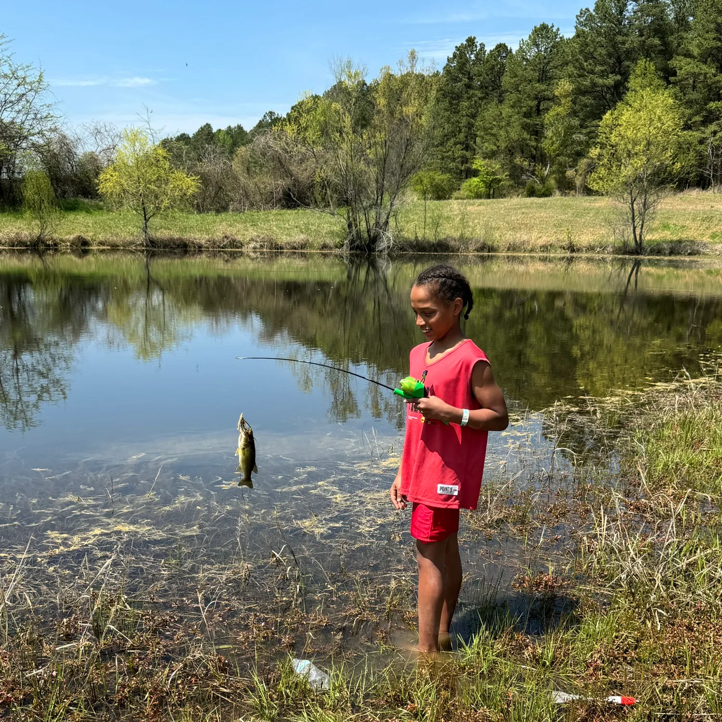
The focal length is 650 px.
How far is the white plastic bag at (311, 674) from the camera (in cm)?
311.5
